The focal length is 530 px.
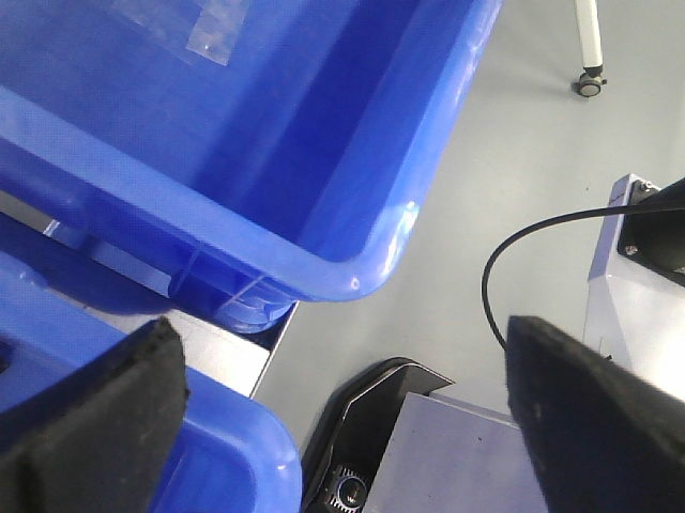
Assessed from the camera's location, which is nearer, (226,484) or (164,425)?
(164,425)

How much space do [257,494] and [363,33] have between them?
1.178 feet

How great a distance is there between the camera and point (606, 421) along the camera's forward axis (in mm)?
80

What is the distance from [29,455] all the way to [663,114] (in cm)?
166.9

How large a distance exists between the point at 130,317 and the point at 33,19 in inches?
7.86

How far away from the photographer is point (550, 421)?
95 mm

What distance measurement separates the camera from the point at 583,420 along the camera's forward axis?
0.085m

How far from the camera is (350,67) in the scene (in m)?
0.413

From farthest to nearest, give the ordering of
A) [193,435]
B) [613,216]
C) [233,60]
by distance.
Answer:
[613,216], [233,60], [193,435]

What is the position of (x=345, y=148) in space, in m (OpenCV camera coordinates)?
(0.001, -0.065, 0.392)

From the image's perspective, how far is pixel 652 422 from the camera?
7.2 cm

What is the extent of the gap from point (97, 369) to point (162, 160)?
27.3 centimetres

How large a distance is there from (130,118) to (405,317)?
0.840m

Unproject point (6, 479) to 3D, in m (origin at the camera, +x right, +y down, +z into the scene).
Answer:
(-0.040, 0.029, 0.062)

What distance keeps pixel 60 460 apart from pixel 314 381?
0.980m

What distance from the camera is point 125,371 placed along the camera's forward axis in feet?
0.284

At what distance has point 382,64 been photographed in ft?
1.389

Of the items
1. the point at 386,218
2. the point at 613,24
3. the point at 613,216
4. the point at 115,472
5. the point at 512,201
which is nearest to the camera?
the point at 115,472

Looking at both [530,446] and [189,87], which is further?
[189,87]

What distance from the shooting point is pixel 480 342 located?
3.686ft

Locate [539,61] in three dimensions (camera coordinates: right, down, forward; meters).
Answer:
(0.510, -0.451, 1.381)

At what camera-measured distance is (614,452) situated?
0.256ft

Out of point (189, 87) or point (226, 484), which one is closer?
point (226, 484)
